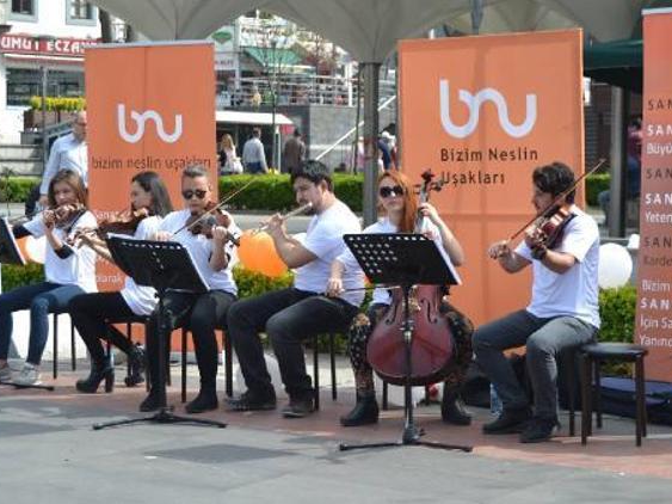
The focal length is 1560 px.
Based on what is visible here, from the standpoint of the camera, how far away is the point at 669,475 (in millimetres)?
7767

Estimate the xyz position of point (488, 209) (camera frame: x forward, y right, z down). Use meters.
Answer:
(10.25, 1.00, -0.28)

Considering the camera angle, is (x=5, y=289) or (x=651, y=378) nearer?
(x=651, y=378)

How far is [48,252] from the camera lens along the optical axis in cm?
1123

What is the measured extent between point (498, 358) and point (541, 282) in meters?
0.51

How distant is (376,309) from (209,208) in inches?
56.1

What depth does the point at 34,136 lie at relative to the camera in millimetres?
39963

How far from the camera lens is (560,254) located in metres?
8.73

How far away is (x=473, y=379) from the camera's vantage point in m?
10.1

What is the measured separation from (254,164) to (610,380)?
80.0 feet

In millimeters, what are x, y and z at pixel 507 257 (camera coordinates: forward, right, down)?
(8904, 980, 31)

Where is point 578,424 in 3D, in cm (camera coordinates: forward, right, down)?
(935, 145, 103)

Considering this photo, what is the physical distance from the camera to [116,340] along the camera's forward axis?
10.9 metres

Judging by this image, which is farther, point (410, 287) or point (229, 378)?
point (229, 378)

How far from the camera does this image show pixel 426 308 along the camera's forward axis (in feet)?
29.4

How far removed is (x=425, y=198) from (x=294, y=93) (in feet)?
126

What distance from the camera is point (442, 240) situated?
9.25m

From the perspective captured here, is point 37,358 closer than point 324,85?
Yes

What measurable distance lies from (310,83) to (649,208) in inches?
1525

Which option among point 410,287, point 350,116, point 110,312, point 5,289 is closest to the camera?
point 410,287

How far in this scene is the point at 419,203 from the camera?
9.25 m

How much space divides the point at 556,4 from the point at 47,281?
8.01 meters

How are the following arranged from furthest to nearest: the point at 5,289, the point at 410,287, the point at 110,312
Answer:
the point at 5,289, the point at 110,312, the point at 410,287
